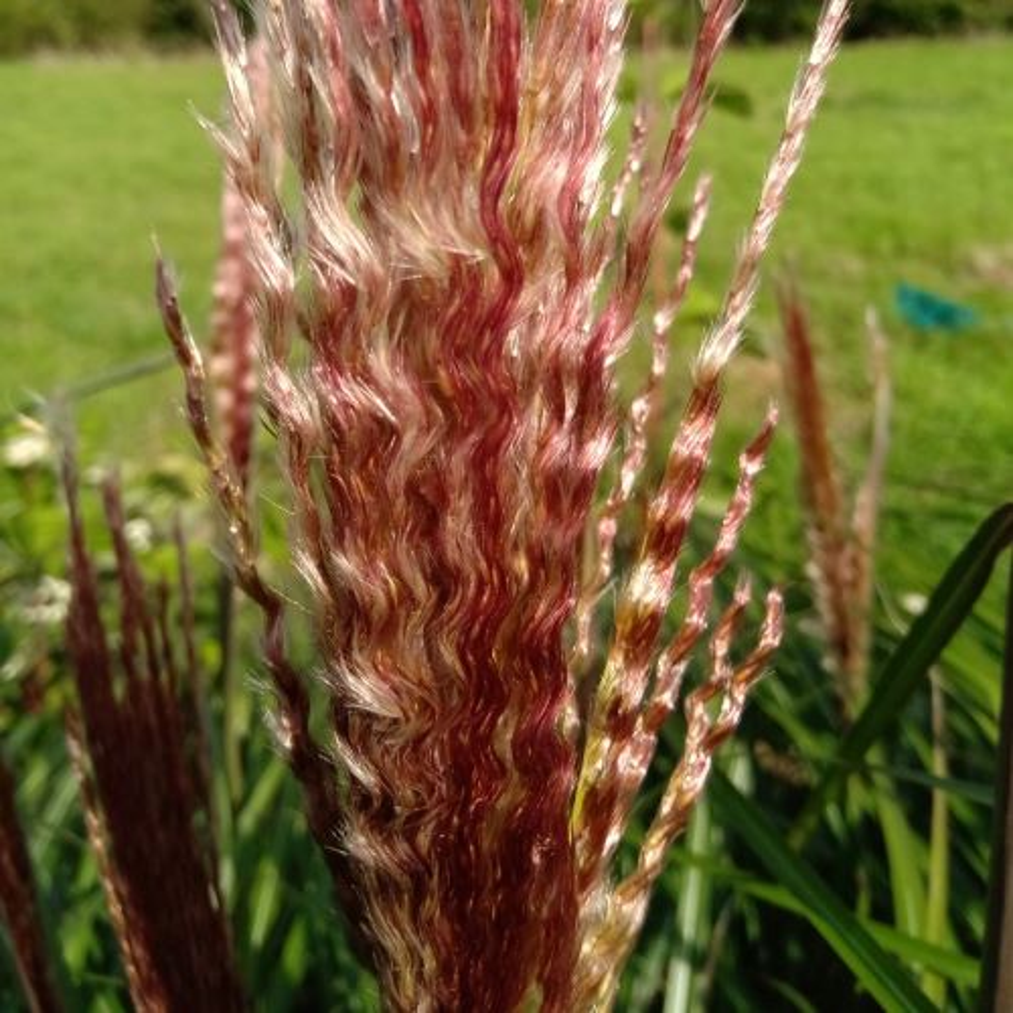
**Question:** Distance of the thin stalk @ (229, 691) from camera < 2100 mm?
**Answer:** yes

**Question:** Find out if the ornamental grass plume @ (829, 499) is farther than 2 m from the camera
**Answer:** no

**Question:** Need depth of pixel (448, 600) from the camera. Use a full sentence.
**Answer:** Relative to the camera, pixel (448, 600) sits at a depth of 73.9 cm.

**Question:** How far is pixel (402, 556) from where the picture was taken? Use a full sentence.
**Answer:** From where the picture was taken, pixel (402, 556) is about 73.4 cm away.

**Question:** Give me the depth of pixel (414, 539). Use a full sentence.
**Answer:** The distance from the camera to pixel (414, 539) is 73.5 cm.

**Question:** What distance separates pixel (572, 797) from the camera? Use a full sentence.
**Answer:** The camera is separated from pixel (572, 797) by 77.5 cm.

